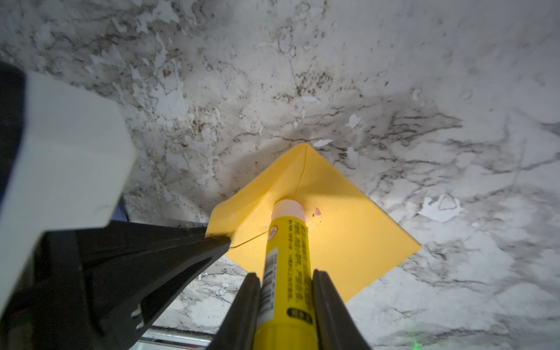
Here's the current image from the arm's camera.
Give me the range from the camera to the glue stick at (285, 243). Use cm.
9.0 centimeters
which is deeper pixel (468, 320) or pixel (267, 35)
pixel (468, 320)
Depth estimate for the yellow envelope at (342, 243), please. Use cm.
14.1 centimeters
Say the depth of pixel (89, 35). Use cm.
11.8 centimeters
What's the distance to pixel (318, 162) from the camera position? Use cm.
12.2 centimeters
How far into the scene is pixel (360, 96), counting from the camera? Use cm.
11.3 centimeters
